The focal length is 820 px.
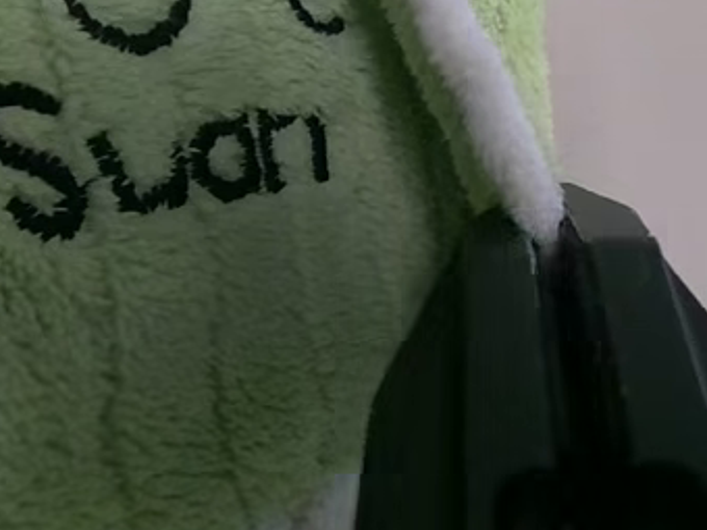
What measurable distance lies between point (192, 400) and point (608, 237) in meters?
0.04

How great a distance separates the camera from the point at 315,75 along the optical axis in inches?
3.51

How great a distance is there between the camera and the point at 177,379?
8.3cm

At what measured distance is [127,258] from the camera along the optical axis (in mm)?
82

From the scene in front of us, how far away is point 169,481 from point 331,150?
0.121ft

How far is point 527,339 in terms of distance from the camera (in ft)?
0.21

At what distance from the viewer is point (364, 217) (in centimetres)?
9.3

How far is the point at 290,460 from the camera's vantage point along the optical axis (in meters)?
0.09

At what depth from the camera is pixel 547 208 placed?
8.1 cm

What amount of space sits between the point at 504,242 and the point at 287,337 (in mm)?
27

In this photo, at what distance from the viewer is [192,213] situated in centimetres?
8.4

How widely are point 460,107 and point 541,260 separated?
0.063ft

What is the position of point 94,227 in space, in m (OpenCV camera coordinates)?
(-0.024, -0.004, 0.080)

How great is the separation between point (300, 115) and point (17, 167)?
0.092 ft

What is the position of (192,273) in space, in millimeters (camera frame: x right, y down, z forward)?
(-16, 1, 84)

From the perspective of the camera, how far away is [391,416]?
0.07m

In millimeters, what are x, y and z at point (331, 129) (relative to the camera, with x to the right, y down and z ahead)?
(-2, -15, 90)
